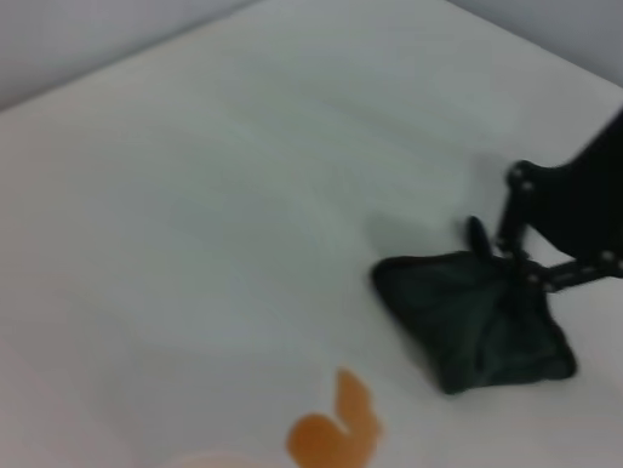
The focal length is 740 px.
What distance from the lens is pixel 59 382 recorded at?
34.8 cm

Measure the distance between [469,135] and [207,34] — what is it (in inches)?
9.69

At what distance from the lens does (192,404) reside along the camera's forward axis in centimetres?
36.1

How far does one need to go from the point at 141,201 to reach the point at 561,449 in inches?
11.21

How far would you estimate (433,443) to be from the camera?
39.0 centimetres

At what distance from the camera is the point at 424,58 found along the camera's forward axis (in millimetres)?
749

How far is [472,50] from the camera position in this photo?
802 mm

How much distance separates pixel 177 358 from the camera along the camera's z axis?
37.9 centimetres

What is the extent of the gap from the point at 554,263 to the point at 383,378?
0.20 metres

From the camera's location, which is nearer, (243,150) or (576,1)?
(243,150)

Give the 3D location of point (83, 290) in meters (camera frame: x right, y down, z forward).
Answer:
(-0.122, 0.030, 0.393)

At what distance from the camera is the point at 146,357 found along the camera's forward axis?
1.225 feet

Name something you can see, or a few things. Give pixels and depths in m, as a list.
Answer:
- rag (473, 323): 0.440 m
- stains (335, 433): 0.374 m

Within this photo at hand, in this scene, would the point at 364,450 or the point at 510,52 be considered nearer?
the point at 364,450

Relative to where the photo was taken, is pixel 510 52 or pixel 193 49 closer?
pixel 193 49

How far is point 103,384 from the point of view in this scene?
13.93 inches

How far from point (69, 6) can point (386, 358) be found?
305 mm

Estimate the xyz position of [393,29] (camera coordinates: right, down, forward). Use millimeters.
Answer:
(86, -215, 780)
